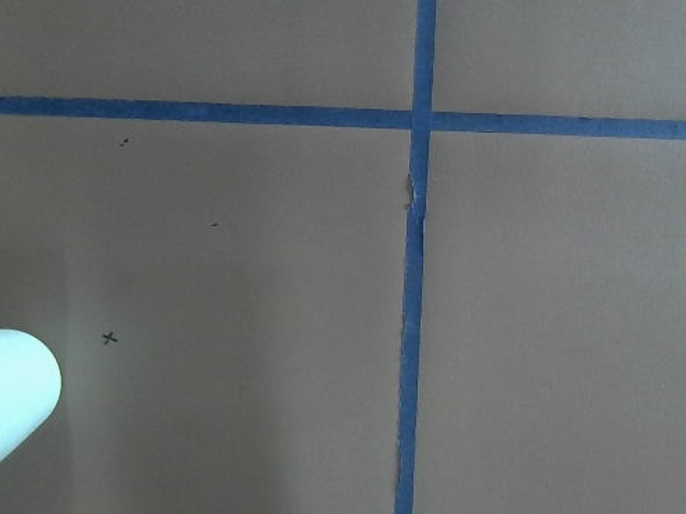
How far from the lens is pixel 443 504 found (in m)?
0.35

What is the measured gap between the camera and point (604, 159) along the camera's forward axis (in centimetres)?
34.9

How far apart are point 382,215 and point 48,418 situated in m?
0.21

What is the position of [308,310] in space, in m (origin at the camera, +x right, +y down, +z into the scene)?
(-0.019, 0.030, 0.353)

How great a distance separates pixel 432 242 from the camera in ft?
1.15

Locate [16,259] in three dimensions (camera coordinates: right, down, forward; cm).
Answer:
(-17.6, 0.1, 35.4)

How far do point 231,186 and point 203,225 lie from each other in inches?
1.02

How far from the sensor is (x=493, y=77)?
349 mm

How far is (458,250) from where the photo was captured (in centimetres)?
35.1

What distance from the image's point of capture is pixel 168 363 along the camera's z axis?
0.35m

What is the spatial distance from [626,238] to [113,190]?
0.28 metres

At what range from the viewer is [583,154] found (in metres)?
0.35

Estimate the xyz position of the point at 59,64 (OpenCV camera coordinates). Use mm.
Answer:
(-150, -102, 352)

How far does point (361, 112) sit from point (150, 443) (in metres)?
0.21

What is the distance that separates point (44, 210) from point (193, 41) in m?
0.12

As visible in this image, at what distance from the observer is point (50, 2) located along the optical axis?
351mm

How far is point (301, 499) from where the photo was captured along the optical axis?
0.36 m

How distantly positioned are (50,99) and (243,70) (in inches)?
4.08
